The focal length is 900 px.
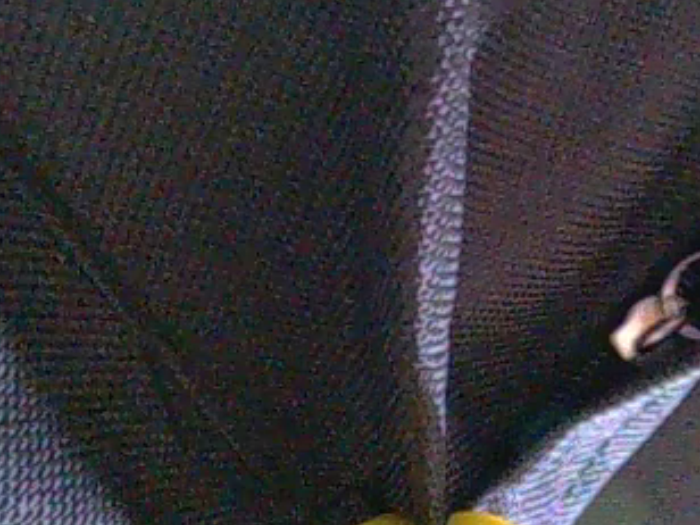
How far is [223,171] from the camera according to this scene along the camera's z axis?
10.0 cm

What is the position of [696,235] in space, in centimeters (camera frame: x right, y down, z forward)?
(4.9, -0.4, 12.3)

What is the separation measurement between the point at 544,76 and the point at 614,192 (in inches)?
0.76

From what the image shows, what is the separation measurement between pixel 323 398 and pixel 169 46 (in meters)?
0.04

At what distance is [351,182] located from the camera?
9.8cm

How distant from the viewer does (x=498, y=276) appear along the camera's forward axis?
4.26 inches

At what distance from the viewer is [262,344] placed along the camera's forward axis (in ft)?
0.34

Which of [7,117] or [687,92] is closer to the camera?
[7,117]

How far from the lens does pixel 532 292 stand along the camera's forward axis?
4.37 inches

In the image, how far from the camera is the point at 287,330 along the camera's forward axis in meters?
0.10

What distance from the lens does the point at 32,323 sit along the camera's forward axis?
0.10 metres

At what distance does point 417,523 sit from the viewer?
3.83 inches

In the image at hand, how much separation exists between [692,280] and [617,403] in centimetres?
2.2

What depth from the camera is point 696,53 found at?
11.5 cm

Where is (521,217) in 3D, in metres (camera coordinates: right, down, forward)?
(0.021, -0.006, 0.108)

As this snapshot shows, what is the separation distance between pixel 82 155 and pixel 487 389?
5.4 cm

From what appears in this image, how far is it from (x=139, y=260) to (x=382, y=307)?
0.03m

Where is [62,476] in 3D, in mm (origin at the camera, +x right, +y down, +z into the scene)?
(-30, 22, 97)

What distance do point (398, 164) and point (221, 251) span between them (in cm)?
2.3
